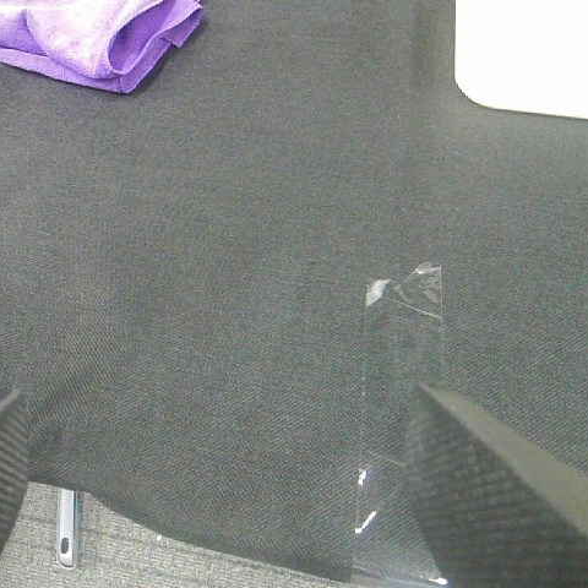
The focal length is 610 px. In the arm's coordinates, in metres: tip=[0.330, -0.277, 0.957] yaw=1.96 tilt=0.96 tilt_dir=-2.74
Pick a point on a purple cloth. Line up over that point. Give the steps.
Purple cloth: pixel (99, 43)
Going straight down, the gripper lands at: (205, 586)
Offset right in the image ~ -0.081 m
Offset up in the image ~ 0.363 m
Image right, in the arm's axes = (cos(yaw), sin(yaw)) = (cos(1.96), sin(1.96)) = (-0.379, 0.925)
Image up, in the arm's axes = (-sin(yaw), cos(yaw)) = (-0.925, -0.379)
Move = offset right * image right + offset up * image up = -0.081 * (-0.379, 0.925) + 0.363 * (-0.925, -0.379) = (-0.305, -0.213) m
Goal = tip + move = (0.330, -0.277) + (-0.305, -0.213) = (0.025, -0.490) m
Distance to move = sqrt((-0.305)**2 + (-0.213)**2) = 0.372 m
Lined up before the move (within 0.02 m)? 0.372 >= 0.02, so no
